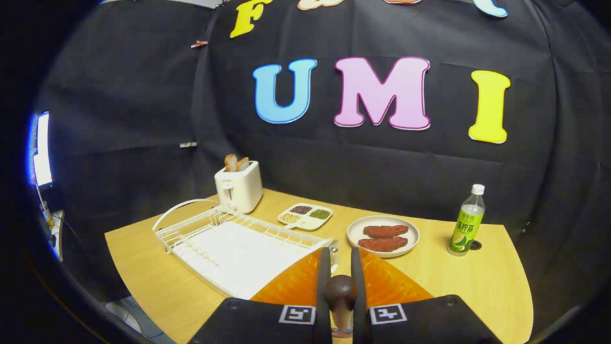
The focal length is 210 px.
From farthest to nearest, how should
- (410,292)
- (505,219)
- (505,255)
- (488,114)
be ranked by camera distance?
1. (505,219)
2. (488,114)
3. (505,255)
4. (410,292)

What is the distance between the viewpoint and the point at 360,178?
75.6 cm

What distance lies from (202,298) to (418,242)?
21.98 inches

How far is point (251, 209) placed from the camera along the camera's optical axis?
71.9 cm

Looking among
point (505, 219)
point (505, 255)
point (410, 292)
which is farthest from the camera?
point (505, 219)

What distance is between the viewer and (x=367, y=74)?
646mm

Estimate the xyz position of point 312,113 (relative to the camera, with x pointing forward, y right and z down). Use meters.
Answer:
(0.779, 0.019, -0.255)

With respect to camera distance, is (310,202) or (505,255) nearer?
(505,255)

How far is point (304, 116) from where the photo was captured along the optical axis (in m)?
0.797

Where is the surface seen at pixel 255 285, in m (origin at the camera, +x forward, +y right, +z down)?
(0.375, -0.115, 0.265)

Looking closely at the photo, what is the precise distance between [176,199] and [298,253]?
90.0 cm

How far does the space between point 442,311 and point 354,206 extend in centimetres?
76.6

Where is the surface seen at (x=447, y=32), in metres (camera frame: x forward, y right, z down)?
(0.471, 0.478, -0.579)

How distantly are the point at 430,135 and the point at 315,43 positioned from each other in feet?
1.977

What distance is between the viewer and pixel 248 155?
988 mm

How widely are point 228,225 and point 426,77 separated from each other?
0.839 m

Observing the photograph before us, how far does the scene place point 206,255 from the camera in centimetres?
46.0

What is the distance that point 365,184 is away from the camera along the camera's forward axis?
75.5 cm

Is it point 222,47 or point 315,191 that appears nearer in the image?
point 315,191

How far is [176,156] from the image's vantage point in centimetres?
101.6

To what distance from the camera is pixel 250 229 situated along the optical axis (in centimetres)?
58.7

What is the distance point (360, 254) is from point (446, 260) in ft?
1.429
